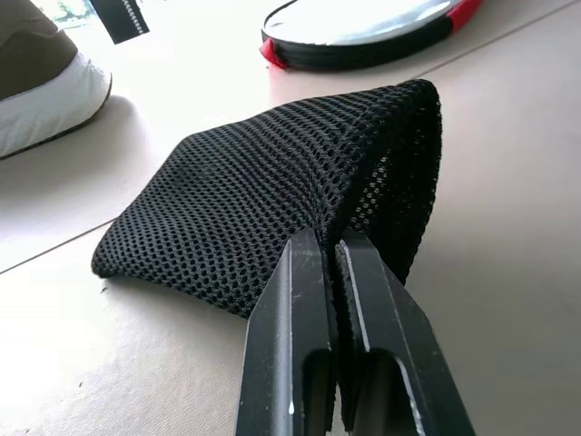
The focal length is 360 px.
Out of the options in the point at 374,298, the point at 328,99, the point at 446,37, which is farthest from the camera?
the point at 446,37

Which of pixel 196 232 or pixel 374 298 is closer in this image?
pixel 374 298

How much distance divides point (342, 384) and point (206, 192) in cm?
11.8

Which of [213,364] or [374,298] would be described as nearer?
[374,298]

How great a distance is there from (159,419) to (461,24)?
334mm

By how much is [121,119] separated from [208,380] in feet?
0.960

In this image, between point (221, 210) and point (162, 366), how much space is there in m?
0.067

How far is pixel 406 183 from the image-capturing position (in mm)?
126

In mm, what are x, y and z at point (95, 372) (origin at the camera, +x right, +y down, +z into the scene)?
(-82, 65, 151)

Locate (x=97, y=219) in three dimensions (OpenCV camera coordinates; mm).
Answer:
(-125, 1, 232)

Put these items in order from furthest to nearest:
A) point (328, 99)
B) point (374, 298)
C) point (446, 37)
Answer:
point (446, 37), point (328, 99), point (374, 298)

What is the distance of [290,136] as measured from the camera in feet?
0.442

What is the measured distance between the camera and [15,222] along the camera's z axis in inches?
10.02

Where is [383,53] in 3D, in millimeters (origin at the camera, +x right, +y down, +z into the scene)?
(72, -128, 280)

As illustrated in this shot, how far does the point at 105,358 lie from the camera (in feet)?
0.507

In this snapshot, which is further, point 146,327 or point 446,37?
point 446,37

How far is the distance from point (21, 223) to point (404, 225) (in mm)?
262

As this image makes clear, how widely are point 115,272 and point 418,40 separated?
26.6 centimetres

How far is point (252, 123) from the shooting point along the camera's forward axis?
0.165 m

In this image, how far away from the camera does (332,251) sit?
0.083 m

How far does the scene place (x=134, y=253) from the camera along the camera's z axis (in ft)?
0.541

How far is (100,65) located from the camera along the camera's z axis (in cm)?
37.7

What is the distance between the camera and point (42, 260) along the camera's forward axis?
0.711 feet
